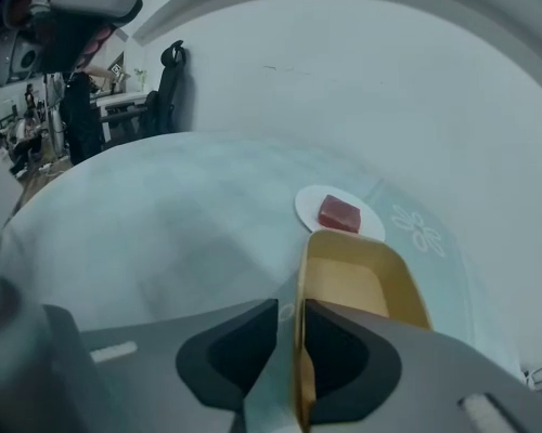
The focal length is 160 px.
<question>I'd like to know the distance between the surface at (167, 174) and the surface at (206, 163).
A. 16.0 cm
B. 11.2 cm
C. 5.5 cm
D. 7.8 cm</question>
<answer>D</answer>
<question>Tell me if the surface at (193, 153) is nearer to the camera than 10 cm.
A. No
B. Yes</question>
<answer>A</answer>
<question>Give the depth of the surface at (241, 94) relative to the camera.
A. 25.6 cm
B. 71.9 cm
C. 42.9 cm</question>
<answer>B</answer>
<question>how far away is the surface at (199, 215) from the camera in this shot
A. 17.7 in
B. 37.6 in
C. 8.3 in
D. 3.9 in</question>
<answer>C</answer>
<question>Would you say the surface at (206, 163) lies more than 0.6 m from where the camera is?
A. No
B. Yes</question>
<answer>A</answer>
